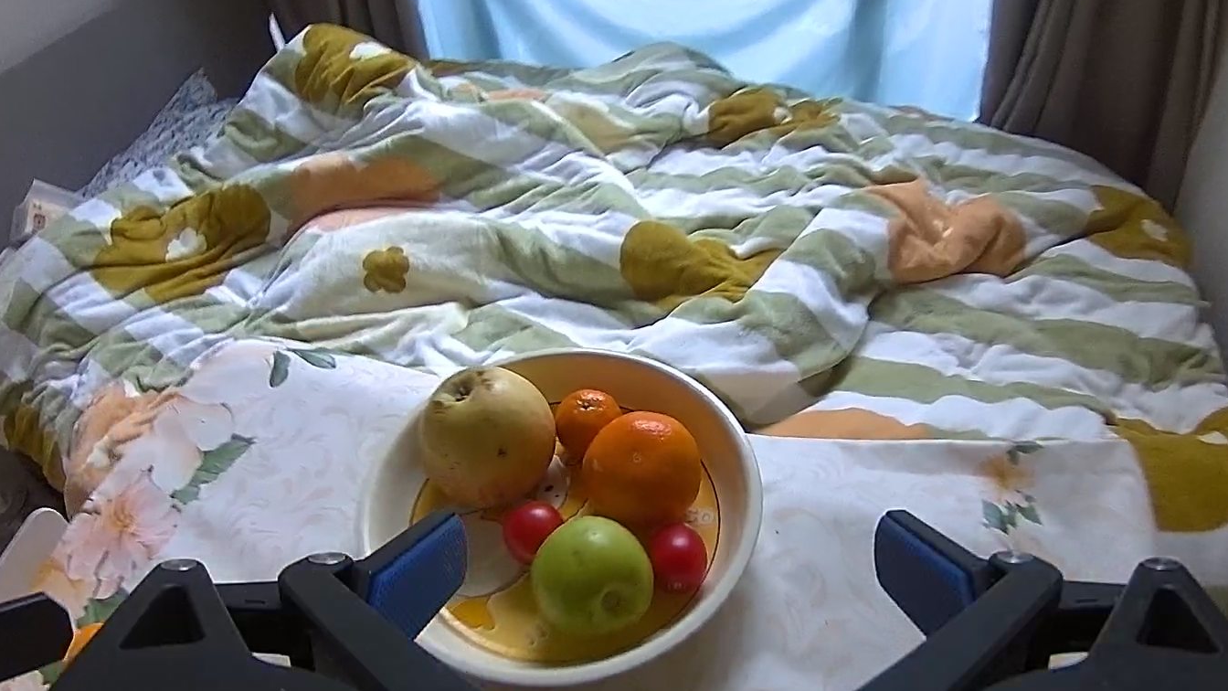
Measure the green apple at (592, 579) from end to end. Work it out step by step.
Physical span ≈ 5.0 cm
Edges: (572, 519), (610, 632)
Span in pixels = √((610 - 572)² + (632 - 519)²) = 119 px
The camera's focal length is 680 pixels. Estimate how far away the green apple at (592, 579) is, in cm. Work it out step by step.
Depth = focal length · physical span / span in pixels = 680 · 5.0 / 119 = 28.6 cm
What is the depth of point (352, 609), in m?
0.074
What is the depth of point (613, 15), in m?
1.385
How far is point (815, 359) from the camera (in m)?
0.638
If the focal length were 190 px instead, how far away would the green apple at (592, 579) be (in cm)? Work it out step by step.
Depth = focal length · physical span / span in pixels = 190 · 5.0 / 119 = 8.0 cm
